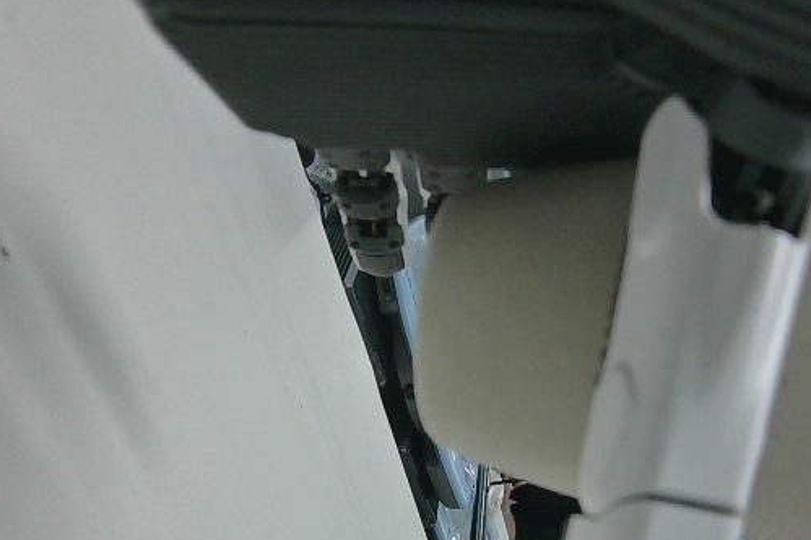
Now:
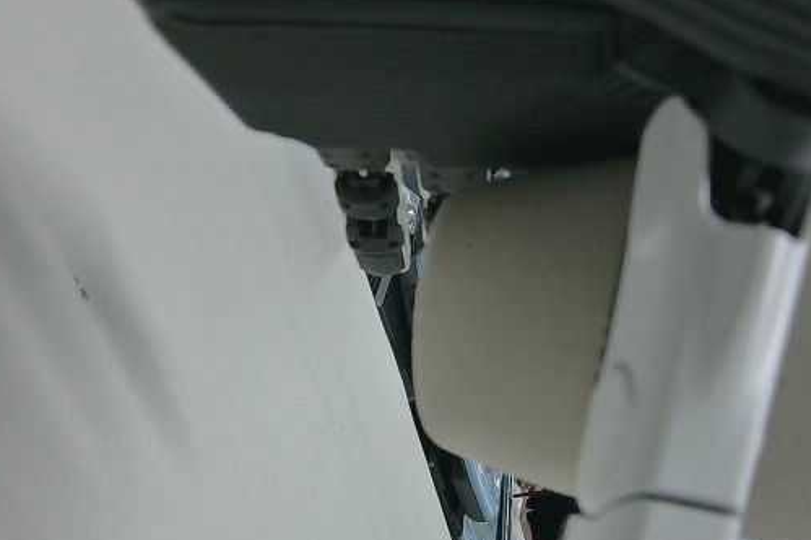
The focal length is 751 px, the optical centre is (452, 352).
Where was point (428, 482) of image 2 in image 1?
[398, 468]
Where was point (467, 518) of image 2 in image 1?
[442, 505]
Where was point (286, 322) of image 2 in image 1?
[241, 296]
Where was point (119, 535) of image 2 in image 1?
[41, 508]
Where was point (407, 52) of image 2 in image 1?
on the gripper
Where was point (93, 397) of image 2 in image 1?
[13, 362]
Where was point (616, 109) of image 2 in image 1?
on the gripper
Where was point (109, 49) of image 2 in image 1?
[41, 0]
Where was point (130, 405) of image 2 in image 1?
[57, 373]
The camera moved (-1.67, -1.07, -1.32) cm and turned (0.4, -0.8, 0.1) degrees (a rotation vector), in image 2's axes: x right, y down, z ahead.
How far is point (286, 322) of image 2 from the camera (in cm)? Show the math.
Match in image 1: (241, 296)
Lens distortion: small
With the camera's turn undone = (241, 296) rotated by (-0.4, 0.8, -0.1) degrees = (252, 302)
Disparity in x = 252 - 286 = -34 px
Pixels from centre = 252 - 452 = -200 px
Depth = (focal length * move right - pixels from centre * move ahead) / disparity = (751 * (-1.67) - (-200) * (-1.32)) / (-34) = (-1254.17 - 264) / (-34) = -1518.17 / (-34) = 44.7 cm
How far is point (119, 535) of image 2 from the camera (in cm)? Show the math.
Match in image 1: (41, 508)
Lens distortion: small
With the camera's turn undone = (41, 508) rotated by (-0.4, 0.8, -0.1) degrees = (54, 513)
Disparity in x = 54 - 119 = -65 px
Pixels from centre = 54 - 452 = -398 px
Depth = (focal length * move right - pixels from centre * move ahead) / disparity = (751 * (-1.67) - (-398) * (-1.32)) / (-65) = (-1254.17 - 525.36) / (-65) = -1779.53 / (-65) = 27.4 cm
